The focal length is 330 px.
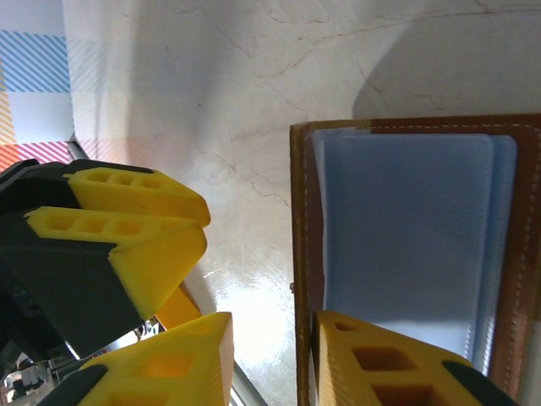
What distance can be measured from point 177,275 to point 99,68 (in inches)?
13.71

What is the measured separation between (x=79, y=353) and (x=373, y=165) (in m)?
0.13

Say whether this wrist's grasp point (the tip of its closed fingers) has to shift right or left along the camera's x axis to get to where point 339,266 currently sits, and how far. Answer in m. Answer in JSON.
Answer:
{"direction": "right", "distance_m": 0.028}

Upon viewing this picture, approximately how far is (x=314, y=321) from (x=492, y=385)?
0.04m

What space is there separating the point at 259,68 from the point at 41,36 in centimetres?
51.3

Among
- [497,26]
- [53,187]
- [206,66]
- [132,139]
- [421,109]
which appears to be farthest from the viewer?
[132,139]

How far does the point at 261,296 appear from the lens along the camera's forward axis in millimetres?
218

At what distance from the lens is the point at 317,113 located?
153mm

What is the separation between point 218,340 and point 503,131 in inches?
3.93

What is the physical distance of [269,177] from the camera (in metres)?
0.19

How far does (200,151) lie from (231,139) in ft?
0.14

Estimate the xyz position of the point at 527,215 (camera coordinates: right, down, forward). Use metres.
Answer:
(0.078, 0.003, 0.098)

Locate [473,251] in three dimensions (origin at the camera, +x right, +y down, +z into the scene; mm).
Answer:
(69, 16, 109)

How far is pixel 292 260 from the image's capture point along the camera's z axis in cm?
18.7

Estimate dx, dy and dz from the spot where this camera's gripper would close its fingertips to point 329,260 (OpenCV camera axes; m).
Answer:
(0.024, -0.012, 0.042)

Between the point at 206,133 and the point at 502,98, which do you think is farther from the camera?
the point at 206,133

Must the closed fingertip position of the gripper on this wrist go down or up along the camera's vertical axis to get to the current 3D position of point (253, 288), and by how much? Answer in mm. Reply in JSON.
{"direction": "down", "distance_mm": 21}

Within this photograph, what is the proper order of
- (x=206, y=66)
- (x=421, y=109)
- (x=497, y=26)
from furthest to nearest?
(x=206, y=66)
(x=421, y=109)
(x=497, y=26)

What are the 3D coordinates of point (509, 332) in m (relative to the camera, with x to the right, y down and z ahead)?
(0.079, 0.042, 0.107)

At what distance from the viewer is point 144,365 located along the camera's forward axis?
2.64 inches

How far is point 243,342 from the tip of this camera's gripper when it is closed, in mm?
171

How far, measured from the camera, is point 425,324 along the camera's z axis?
123mm

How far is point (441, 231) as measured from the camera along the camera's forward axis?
0.11 m

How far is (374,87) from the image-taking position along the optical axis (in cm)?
12.9

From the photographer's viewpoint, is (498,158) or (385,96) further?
(385,96)

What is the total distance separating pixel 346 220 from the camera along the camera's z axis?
0.13m
